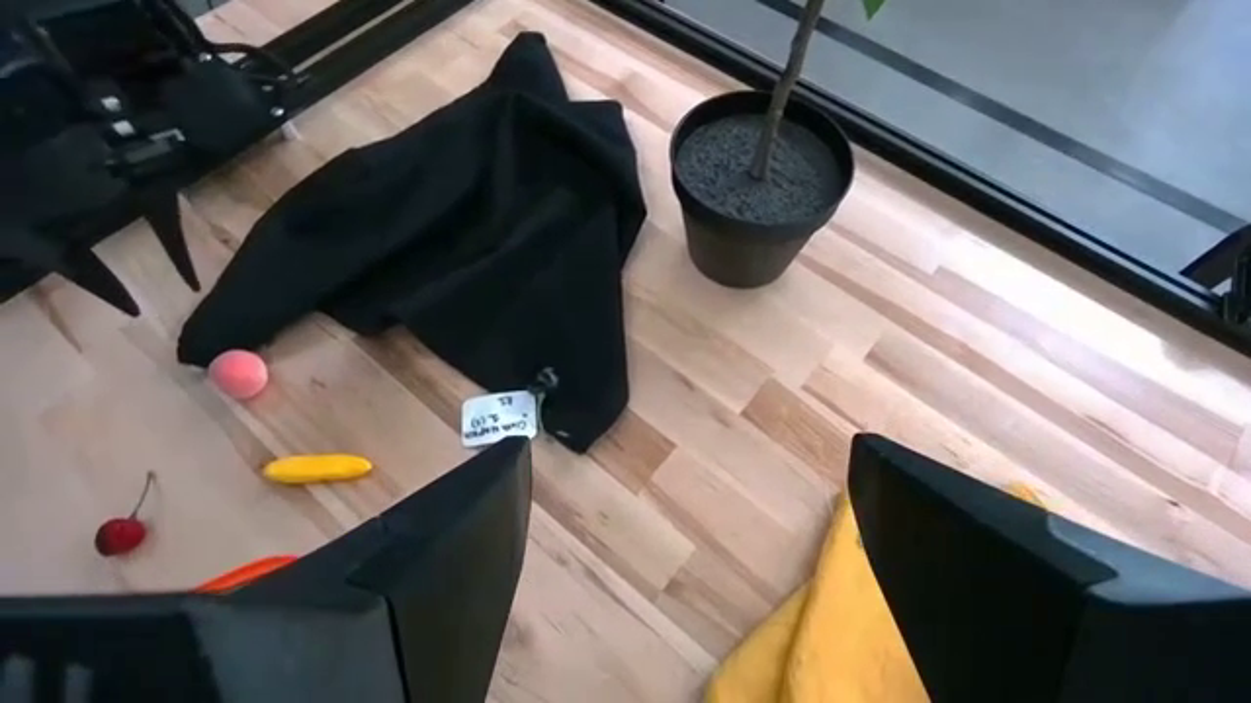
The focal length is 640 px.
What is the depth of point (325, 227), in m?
0.485
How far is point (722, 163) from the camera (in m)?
0.434
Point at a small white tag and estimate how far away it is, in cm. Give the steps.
Position in the image: (501, 413)
Opposite edges: (461, 423), (537, 413)
Apparent span = sqrt((537 - 461)^2 + (423 - 413)^2) = 77 px
Real span: about 5.1 cm
Depth = focal length * real span / apparent span = 640 * 5.1 / 77 = 42.4 cm
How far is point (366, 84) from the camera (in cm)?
58.6
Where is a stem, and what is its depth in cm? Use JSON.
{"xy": [763, 166], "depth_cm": 41.9}
